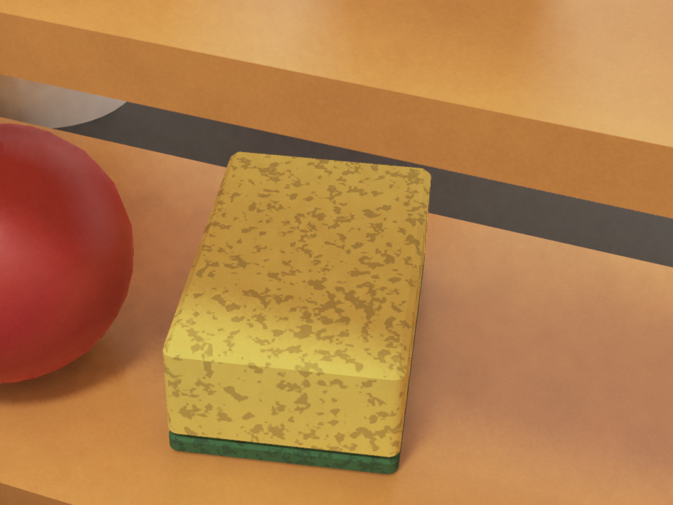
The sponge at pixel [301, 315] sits 0.37 meters from the camera.
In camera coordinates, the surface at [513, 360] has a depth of 0.42 meters.
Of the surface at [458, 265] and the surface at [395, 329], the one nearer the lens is the surface at [395, 329].
